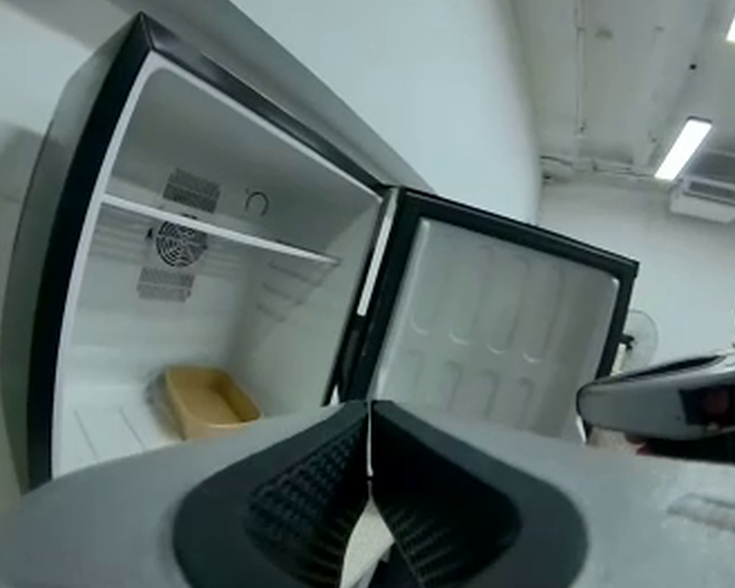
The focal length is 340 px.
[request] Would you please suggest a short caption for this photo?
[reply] Gripper facing an open, nearly empty fridge
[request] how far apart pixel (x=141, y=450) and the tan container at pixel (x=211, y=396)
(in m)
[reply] 0.18
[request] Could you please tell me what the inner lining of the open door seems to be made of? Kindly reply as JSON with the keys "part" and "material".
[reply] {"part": "inner door lining", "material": "plastic"}
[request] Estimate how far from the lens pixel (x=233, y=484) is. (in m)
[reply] 0.07
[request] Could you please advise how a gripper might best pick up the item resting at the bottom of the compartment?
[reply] Grasp it gently by its rim
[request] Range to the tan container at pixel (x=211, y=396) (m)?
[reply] 0.54
